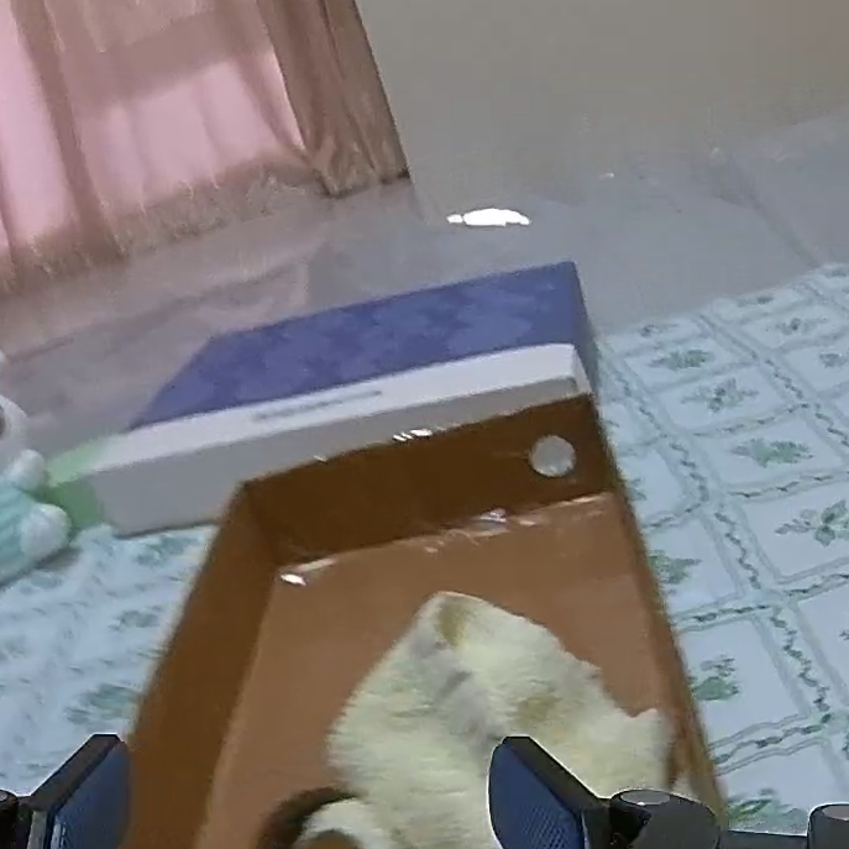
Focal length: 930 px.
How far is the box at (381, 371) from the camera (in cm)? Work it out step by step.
Actual size ≈ 38.9 cm
Edge pixels: (86, 472), (584, 302)
Apparent size = √((584 - 86)² + (472 - 302)²) = 526 px
Distance = focal length × actual size / apparent size = 930 × 38.9 / 526 = 68.8 cm
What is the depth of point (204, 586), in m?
0.461
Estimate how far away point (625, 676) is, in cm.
38.2
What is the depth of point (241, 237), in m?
1.857
